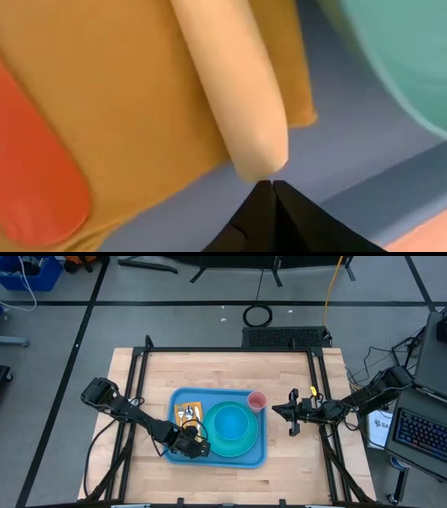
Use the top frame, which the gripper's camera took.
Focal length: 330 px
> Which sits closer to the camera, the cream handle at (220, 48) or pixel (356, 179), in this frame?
the cream handle at (220, 48)
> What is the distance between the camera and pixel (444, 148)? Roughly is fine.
166 mm
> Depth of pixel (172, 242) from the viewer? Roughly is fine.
116 mm
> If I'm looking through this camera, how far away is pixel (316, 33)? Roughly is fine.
113 mm
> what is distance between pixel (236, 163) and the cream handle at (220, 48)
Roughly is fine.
38 mm
